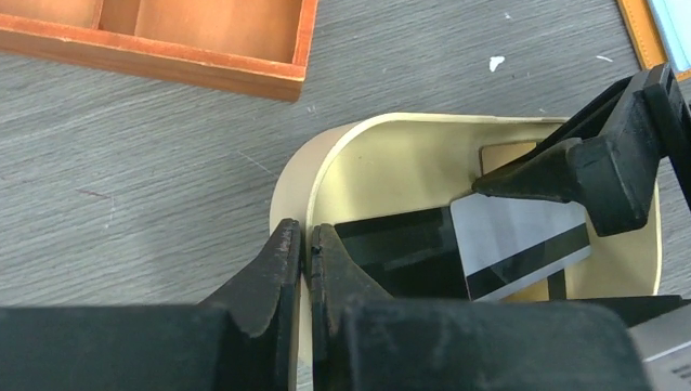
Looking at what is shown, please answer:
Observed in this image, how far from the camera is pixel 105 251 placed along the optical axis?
0.23 meters

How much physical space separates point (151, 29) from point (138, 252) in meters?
0.11

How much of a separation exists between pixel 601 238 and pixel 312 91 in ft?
0.54

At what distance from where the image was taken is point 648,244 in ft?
0.77

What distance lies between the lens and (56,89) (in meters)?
0.22

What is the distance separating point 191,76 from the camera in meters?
0.21

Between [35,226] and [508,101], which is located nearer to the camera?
[35,226]

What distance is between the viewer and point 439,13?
25.6 cm

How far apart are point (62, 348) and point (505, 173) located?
185mm

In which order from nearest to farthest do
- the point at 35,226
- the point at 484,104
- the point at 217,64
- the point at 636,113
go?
the point at 636,113, the point at 217,64, the point at 35,226, the point at 484,104

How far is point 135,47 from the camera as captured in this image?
184 millimetres

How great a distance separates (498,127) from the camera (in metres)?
0.21

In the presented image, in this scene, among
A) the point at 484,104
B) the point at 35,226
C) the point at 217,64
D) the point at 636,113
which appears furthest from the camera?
the point at 484,104

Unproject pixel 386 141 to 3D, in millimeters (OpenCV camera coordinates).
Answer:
(17, -23, 202)

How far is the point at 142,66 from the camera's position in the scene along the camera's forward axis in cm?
20.8

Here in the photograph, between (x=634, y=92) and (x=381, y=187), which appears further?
(x=381, y=187)

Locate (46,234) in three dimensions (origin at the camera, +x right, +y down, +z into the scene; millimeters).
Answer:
(-149, 20, 222)

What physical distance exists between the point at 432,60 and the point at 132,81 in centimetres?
15.9

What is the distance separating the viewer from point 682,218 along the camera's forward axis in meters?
0.28

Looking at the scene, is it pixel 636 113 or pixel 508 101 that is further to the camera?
pixel 508 101

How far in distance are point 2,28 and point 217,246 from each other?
0.13 meters

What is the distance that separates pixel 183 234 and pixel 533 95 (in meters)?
0.20

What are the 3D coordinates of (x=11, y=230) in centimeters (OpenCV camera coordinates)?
(-16.6, 1.7, 21.9)
